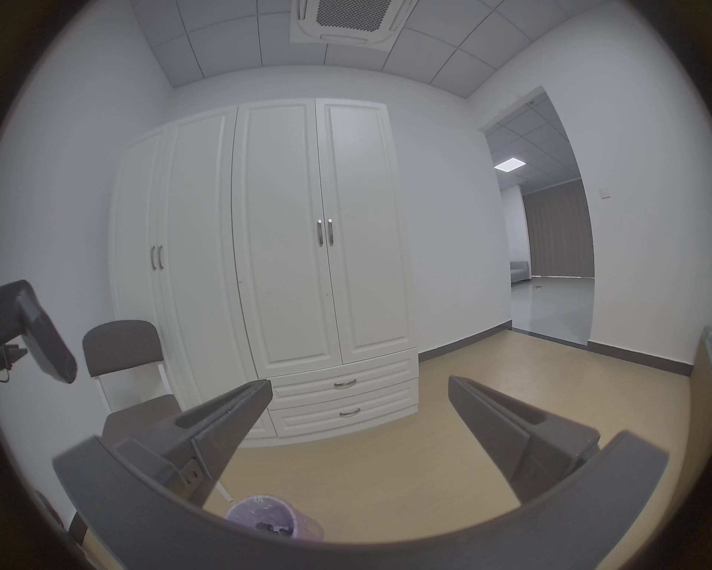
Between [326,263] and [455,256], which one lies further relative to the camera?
[455,256]

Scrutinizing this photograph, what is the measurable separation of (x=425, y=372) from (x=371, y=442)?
30.40 inches

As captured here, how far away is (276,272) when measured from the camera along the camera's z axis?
0.773 m

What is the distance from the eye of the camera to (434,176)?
153.4 cm

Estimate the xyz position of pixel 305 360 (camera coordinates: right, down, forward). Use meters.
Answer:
(-0.227, 0.337, 0.822)

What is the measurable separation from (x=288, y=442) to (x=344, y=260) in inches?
39.40

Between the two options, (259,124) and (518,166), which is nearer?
(259,124)

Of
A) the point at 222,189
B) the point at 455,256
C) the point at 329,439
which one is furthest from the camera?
the point at 455,256

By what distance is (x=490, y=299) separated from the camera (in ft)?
5.878

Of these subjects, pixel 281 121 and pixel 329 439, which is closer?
pixel 281 121

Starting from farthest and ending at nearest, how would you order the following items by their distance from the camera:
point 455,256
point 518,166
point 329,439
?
point 518,166
point 455,256
point 329,439

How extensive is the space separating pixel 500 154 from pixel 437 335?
4.003 m

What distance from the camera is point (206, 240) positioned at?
2.252ft

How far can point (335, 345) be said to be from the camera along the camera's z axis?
33.52 inches

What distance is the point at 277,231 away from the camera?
0.762m

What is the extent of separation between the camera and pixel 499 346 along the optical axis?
1563 millimetres

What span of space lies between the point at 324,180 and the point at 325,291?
0.495 meters

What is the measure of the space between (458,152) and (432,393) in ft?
7.254

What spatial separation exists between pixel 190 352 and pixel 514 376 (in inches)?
77.92

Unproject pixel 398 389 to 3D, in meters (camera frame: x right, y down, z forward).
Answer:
(0.225, 0.553, 0.941)

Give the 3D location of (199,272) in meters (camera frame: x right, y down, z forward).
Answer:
(-0.675, -0.056, 0.687)

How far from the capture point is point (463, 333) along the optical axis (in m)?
1.718

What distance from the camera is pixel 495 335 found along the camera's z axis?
5.929 ft
